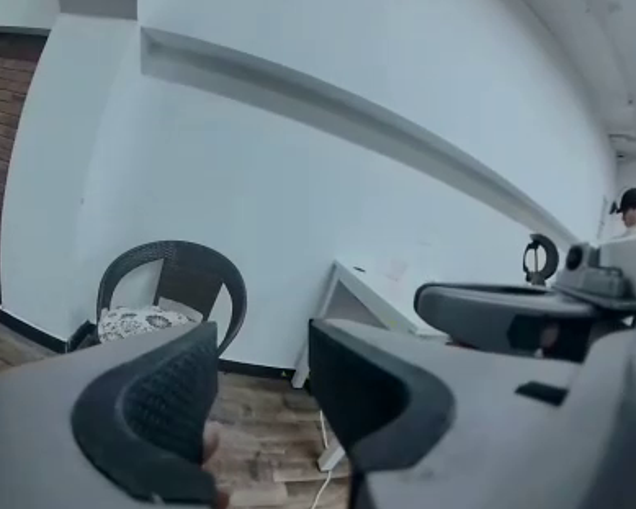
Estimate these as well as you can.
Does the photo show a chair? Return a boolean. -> True
